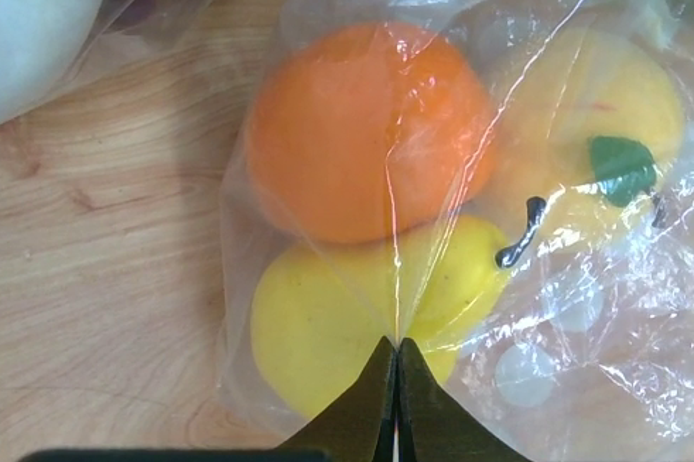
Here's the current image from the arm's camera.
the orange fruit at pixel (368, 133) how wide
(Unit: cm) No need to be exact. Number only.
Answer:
7
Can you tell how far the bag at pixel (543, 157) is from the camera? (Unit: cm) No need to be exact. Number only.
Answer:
18
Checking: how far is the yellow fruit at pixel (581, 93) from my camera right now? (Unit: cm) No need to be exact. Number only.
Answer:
19
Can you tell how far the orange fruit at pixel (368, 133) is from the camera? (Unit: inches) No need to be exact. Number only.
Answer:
6
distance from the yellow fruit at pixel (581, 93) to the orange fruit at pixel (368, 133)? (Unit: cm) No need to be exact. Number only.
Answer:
8
